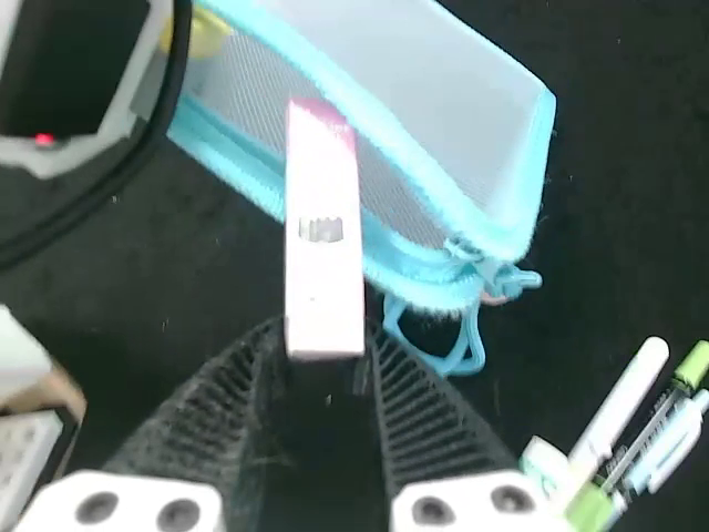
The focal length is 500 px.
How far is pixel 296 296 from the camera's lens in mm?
120

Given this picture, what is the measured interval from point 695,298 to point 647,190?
6.5cm

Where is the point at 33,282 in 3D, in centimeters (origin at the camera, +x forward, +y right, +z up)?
(25.7, -16.0, -1.1)

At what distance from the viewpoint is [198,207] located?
268mm

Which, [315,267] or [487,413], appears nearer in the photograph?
[315,267]

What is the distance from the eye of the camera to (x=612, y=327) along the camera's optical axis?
271 millimetres

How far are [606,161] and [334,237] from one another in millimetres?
226

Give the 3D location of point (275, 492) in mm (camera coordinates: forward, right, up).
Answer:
(248, -36, -114)

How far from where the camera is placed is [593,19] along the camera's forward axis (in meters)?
0.30

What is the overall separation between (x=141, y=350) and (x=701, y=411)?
11.53 inches

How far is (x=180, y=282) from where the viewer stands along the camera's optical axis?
261 mm

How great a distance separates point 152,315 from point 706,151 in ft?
1.06

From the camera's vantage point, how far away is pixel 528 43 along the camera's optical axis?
0.30m

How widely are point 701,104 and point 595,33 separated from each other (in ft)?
0.25

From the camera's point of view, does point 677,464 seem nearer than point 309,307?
No

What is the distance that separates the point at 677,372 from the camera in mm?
268

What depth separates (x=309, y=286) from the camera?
12.1cm

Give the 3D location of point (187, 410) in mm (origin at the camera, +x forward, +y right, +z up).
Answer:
(95, -30, -28)

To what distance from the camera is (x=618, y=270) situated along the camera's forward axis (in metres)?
0.28

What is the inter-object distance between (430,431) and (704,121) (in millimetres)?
301

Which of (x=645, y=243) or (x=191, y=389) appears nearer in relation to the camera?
(x=191, y=389)
